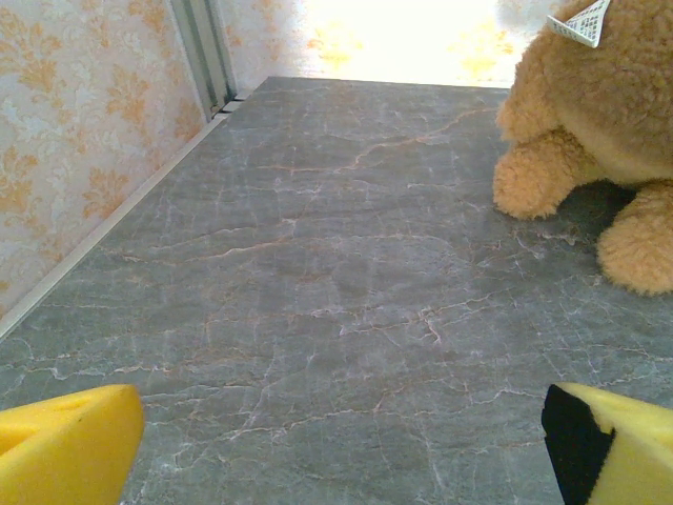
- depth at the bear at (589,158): 9.0 inches
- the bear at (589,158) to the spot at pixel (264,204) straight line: 8.1 inches
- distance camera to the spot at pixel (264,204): 11.7 inches
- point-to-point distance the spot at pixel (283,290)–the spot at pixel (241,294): 1.0 inches
